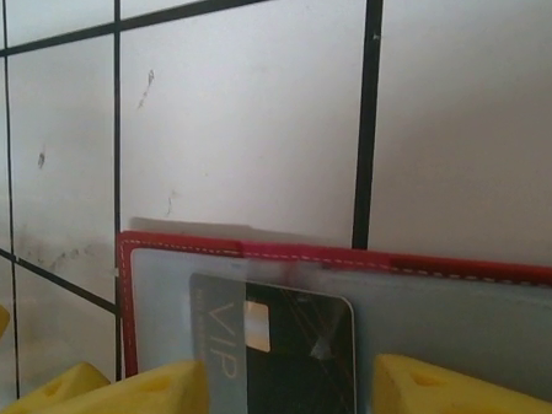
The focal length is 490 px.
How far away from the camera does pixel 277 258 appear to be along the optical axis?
11.9 cm

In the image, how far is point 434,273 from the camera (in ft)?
0.306

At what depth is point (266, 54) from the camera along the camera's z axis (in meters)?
0.120

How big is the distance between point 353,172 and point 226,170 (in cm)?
4.1

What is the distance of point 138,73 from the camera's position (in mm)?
157

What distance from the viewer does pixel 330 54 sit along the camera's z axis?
0.107 meters

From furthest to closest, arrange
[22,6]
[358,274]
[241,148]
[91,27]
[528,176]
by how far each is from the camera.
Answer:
1. [22,6]
2. [91,27]
3. [241,148]
4. [358,274]
5. [528,176]

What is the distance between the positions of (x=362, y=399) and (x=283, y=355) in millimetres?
22

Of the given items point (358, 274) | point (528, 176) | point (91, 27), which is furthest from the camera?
point (91, 27)

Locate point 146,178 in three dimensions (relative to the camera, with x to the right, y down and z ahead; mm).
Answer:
(-42, -9, 158)

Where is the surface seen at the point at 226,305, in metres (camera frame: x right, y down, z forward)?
(-0.013, 0.026, 0.130)

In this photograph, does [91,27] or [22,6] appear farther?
[22,6]

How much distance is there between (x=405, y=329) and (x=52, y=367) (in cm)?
18.6

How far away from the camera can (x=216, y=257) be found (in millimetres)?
132

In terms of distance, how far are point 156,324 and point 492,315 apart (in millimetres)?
105

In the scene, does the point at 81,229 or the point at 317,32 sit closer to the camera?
the point at 317,32

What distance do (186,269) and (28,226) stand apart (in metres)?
0.125

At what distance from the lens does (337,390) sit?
0.108 m

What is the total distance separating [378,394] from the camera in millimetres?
87

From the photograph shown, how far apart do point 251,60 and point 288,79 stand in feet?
0.045

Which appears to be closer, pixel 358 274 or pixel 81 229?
pixel 358 274

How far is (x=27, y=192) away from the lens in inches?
8.82

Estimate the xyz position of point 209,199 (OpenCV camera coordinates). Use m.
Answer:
(-0.019, -0.002, 0.138)
